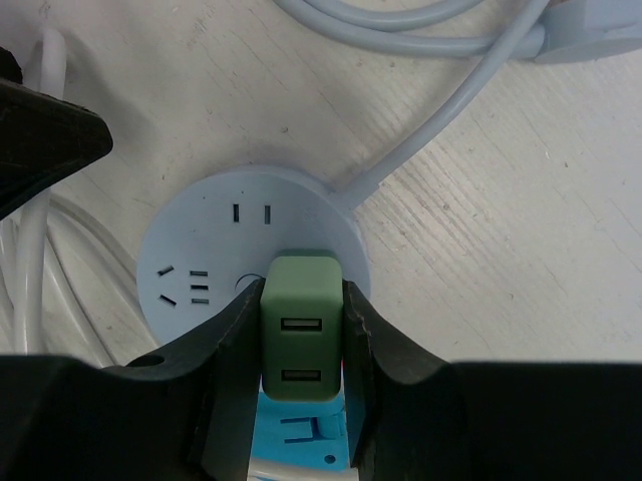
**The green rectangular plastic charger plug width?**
0.024 m

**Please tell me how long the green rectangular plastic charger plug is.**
0.050 m

